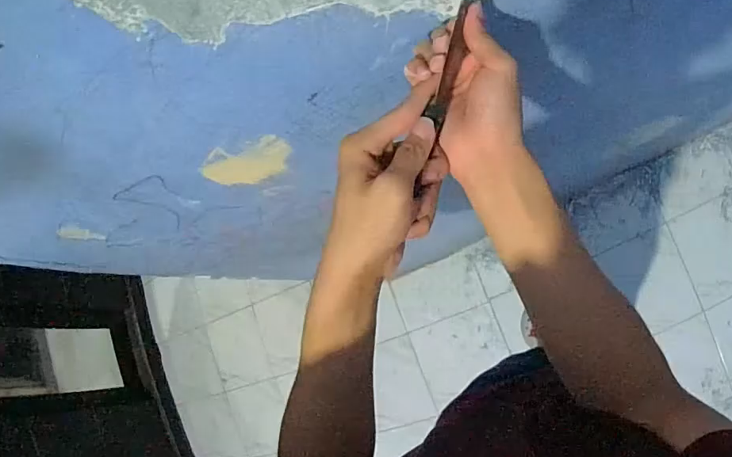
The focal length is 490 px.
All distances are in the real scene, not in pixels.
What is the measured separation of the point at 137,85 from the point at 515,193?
0.972 feet

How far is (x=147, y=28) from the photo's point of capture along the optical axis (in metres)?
0.28

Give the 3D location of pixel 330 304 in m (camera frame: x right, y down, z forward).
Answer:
(-0.025, 0.053, 0.338)

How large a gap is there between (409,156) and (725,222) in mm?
1334

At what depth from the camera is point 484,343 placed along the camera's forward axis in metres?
1.51

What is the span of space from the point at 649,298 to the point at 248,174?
126.4cm

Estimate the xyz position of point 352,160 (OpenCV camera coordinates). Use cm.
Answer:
(-0.9, -4.4, 32.1)

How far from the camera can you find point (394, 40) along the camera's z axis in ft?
1.27

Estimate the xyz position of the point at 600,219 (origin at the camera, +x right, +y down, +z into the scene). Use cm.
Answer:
(70.0, -1.7, 134.6)

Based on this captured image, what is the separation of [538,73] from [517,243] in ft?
0.96

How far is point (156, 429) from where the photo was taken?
6.664 feet

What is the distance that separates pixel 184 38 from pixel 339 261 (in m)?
0.19

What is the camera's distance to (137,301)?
219.8 centimetres

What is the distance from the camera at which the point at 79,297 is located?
6.724 feet

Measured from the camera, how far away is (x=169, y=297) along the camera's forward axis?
213.1 cm

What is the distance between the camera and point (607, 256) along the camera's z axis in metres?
1.37

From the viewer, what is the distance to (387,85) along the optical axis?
0.45m
